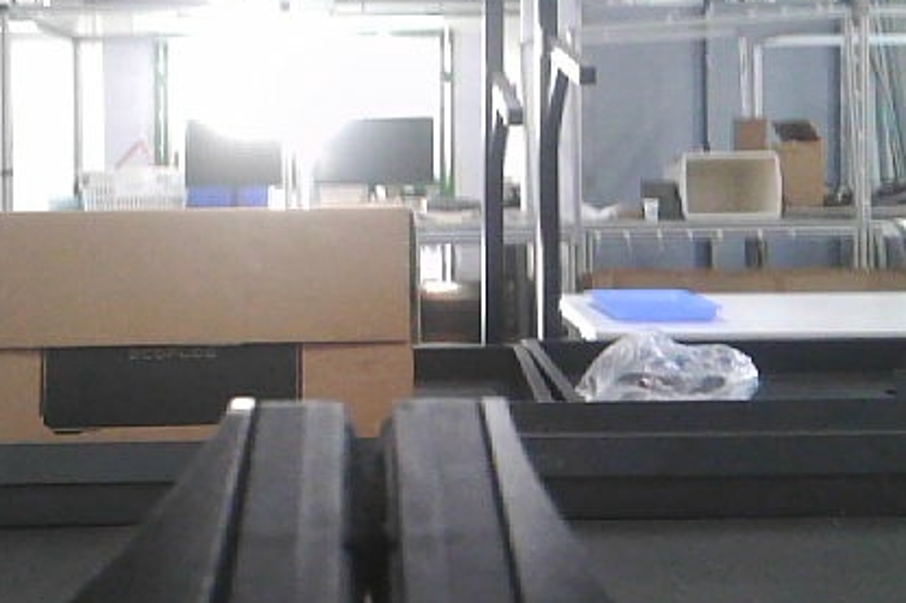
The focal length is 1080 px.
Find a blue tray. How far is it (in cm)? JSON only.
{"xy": [628, 303], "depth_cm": 248.0}
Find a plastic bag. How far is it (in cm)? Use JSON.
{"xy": [647, 364], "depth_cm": 175.3}
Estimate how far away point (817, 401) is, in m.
1.244
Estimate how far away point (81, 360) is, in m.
1.053
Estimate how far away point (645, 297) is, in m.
2.519
